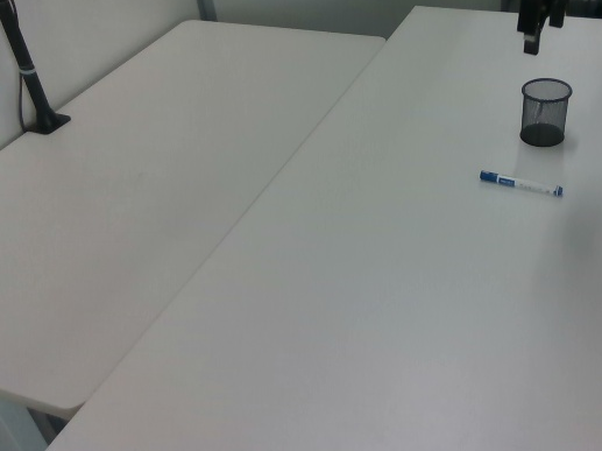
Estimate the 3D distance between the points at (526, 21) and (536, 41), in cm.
3.3
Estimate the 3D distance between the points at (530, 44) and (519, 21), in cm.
4.7
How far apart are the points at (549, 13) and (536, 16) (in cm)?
3.6
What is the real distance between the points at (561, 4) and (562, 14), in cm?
1.6
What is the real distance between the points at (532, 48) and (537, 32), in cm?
2.8
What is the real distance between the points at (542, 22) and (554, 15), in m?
0.097
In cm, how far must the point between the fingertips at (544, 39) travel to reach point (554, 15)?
4.7
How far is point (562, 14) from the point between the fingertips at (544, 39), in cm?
4.9
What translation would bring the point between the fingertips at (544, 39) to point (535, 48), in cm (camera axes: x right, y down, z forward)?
-2.3, 2.3, -4.0
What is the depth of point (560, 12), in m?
1.084
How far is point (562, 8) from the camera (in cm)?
107.9
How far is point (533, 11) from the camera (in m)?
0.979
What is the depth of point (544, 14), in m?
1.006
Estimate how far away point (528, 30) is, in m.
0.999
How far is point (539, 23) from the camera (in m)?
1.008
